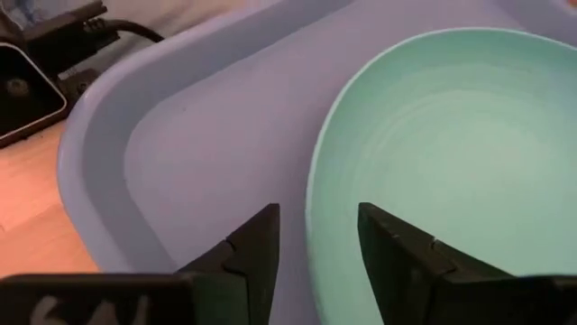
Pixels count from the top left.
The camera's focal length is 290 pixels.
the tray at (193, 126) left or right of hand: left
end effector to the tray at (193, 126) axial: 7 centimeters
